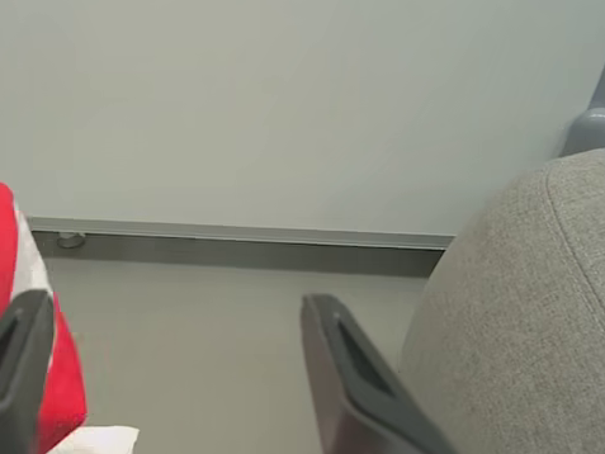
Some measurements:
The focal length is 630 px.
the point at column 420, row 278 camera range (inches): 31.4
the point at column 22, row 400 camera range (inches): 3.3
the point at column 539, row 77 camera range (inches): 25.1
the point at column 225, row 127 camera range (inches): 25.5
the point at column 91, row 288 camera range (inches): 28.6
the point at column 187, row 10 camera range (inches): 22.6
